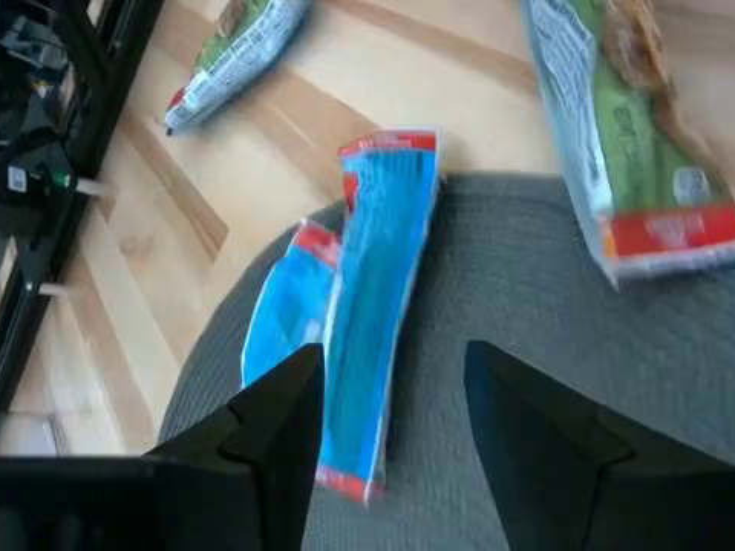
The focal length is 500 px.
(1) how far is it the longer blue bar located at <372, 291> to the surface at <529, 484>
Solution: 97 mm
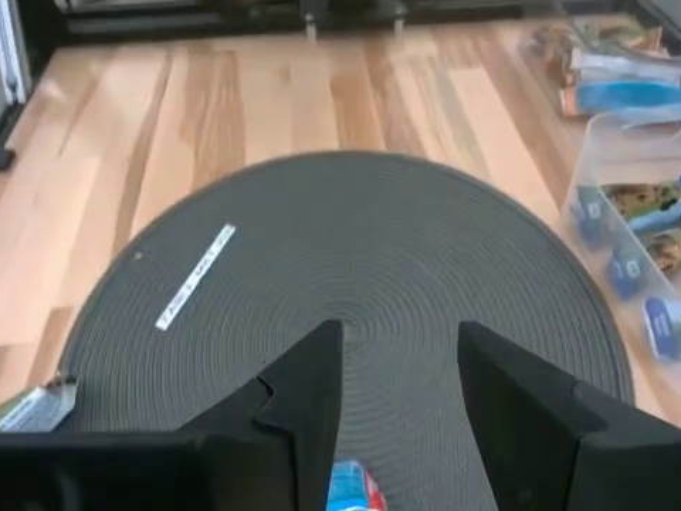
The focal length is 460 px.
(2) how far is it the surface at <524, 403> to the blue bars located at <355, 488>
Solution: 192 mm
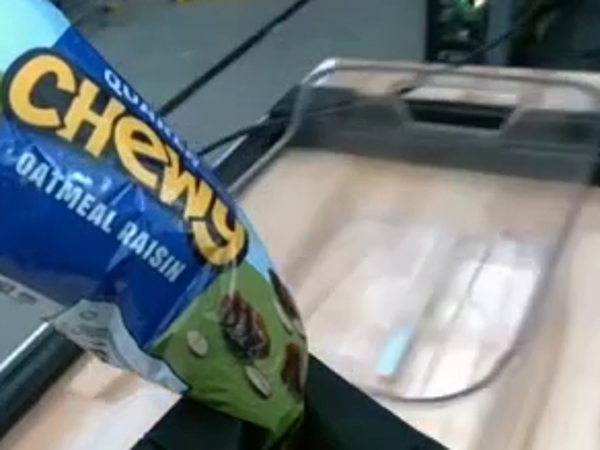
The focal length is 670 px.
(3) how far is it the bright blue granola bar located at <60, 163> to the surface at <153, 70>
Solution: 3097 mm
